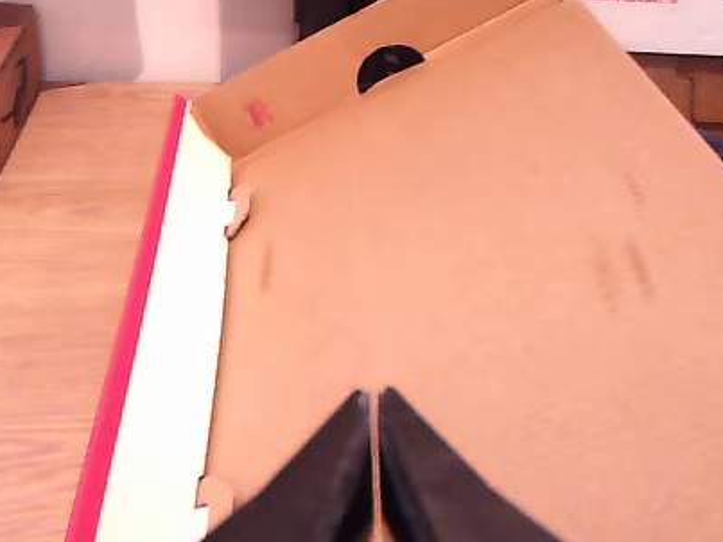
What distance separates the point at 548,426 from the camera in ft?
0.73

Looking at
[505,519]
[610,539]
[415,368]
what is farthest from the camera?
[415,368]

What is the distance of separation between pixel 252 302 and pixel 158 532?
0.12 metres

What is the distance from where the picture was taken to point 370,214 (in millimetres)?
347

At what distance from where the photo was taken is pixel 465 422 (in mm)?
240

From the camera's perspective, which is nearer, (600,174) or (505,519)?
(505,519)

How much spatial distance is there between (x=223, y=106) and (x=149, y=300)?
0.557 feet

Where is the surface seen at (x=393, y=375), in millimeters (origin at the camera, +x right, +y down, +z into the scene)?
(11, 35, 269)

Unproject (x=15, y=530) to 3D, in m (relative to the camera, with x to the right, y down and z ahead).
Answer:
(-0.115, 0.086, 0.272)

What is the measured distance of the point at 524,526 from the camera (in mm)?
89

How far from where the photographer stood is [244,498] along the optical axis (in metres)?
0.27

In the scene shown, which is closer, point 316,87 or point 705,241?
point 705,241

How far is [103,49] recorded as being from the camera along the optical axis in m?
0.55

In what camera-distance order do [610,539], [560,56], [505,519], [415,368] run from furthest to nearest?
[560,56] → [415,368] → [610,539] → [505,519]

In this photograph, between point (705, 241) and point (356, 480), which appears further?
point (705, 241)

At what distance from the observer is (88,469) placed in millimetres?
248

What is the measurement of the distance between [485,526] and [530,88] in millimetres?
291

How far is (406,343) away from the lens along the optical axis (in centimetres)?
27.6

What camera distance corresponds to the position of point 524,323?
25.4 centimetres

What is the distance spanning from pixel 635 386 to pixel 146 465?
15.4cm

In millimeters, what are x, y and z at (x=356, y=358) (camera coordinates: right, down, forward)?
(-2, 31, 286)

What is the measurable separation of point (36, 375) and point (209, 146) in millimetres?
159

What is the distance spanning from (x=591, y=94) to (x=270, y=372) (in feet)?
0.55
